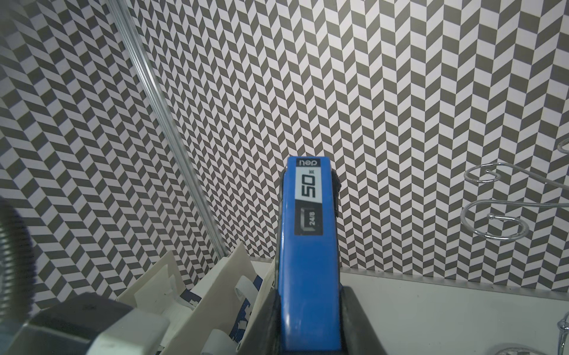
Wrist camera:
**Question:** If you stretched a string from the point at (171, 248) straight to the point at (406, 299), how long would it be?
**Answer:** 0.709 meters.

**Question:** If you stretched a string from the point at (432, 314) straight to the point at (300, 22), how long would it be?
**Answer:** 0.650 meters.

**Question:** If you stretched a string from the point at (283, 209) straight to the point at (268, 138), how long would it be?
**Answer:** 0.460 meters.

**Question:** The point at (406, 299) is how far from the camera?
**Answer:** 0.493 meters.

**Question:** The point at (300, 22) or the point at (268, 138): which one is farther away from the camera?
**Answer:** The point at (268, 138).

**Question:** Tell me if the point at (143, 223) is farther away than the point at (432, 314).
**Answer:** Yep.

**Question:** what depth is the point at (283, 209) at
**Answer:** 0.092 meters.

